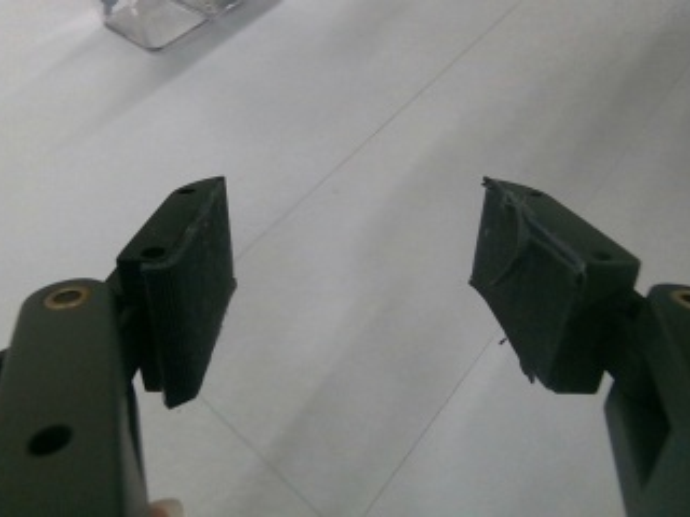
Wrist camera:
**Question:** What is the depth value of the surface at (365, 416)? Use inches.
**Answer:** Maybe 5.8 in.

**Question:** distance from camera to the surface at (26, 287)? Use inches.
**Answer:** Its depth is about 7.0 in.

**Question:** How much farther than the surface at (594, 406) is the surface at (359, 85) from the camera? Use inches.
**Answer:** The gap is 3.5 in.

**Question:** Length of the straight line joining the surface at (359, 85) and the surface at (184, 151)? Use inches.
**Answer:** Around 3.6 in.

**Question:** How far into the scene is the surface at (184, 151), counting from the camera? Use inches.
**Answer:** Around 8.5 in.

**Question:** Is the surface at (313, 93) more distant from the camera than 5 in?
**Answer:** Yes

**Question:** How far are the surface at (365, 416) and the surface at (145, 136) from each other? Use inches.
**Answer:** Estimated: 6.6 in.

